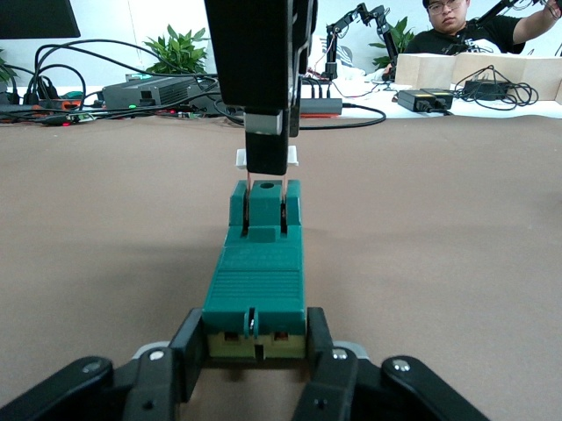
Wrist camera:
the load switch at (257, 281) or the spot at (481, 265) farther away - the spot at (481, 265)
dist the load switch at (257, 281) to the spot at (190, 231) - 119 mm
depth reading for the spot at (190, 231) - 257 mm
